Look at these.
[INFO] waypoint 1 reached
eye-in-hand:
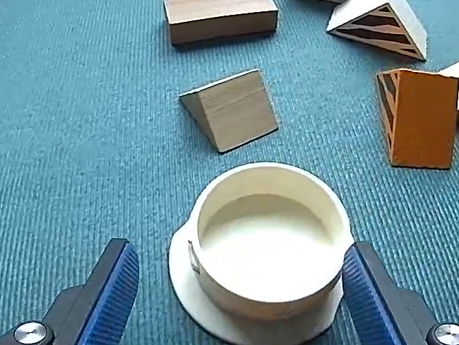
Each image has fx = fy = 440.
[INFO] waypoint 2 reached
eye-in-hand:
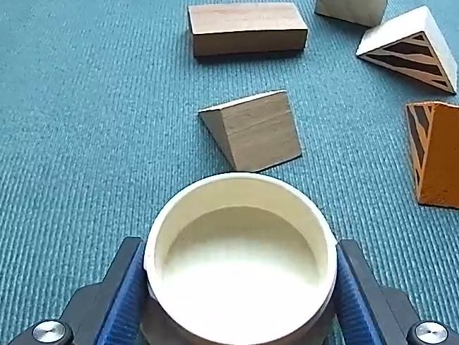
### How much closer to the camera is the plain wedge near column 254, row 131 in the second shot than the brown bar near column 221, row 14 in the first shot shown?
5.5 cm

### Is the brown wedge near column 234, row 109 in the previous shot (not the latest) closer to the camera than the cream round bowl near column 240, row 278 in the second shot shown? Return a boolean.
False

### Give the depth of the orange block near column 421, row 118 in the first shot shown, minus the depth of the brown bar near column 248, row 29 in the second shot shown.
-3.7 cm

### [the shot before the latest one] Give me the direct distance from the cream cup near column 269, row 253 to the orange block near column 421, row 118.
9.0 cm

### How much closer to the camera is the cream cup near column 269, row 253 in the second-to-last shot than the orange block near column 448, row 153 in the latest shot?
2.3 cm

